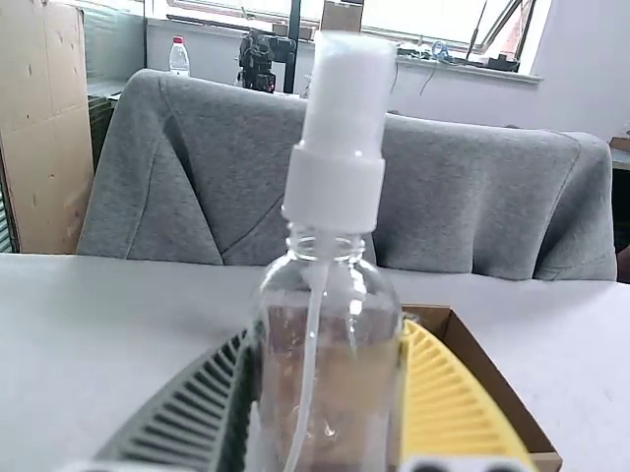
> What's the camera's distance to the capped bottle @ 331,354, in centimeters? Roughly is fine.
10 cm
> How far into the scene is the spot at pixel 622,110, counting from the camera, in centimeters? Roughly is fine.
233 cm
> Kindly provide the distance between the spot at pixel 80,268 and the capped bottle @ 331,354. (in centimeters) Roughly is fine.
42 cm
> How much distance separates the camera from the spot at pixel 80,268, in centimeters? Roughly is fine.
44 cm
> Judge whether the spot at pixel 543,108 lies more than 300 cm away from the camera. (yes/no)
No
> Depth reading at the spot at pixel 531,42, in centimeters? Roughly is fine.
223 cm
